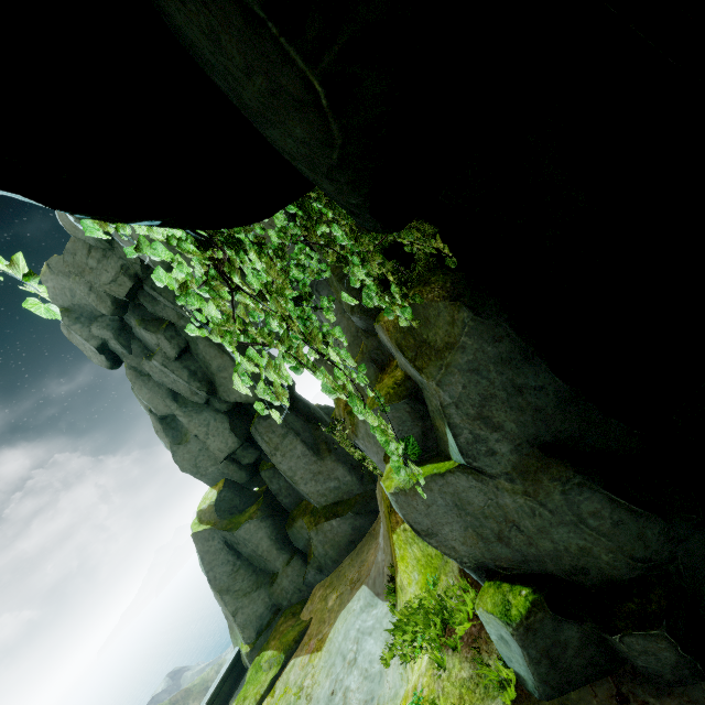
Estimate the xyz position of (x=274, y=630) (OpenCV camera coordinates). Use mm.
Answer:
(-3074, 11010, 13953)

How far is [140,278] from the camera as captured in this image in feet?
44.6

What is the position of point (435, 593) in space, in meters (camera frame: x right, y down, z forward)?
(1.54, 4.45, 6.51)

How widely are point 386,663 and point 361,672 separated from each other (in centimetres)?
155

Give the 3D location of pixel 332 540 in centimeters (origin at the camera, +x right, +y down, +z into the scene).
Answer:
(-84, 770, 1446)

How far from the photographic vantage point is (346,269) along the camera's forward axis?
4242 mm

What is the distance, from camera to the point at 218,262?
284 cm

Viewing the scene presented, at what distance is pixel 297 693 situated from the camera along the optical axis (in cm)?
1002

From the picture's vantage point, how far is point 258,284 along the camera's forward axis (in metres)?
3.21

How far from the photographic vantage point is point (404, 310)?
4.35 m

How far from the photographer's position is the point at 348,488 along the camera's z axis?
49.5 feet

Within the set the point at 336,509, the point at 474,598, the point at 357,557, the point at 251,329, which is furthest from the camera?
the point at 336,509

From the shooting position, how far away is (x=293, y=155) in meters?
1.74

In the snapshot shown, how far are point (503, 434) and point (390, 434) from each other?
1.95 m

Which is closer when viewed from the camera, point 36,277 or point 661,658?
point 36,277

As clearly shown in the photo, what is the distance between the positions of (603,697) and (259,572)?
15097 millimetres

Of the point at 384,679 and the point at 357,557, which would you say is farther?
the point at 357,557

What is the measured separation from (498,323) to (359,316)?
2.89 metres

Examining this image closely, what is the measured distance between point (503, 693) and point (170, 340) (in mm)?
15168

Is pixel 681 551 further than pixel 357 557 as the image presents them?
No

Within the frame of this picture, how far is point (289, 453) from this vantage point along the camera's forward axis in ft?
51.6

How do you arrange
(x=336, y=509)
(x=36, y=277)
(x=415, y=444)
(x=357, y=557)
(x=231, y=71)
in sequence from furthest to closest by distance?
(x=336, y=509) → (x=357, y=557) → (x=415, y=444) → (x=36, y=277) → (x=231, y=71)

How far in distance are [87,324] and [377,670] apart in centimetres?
1795
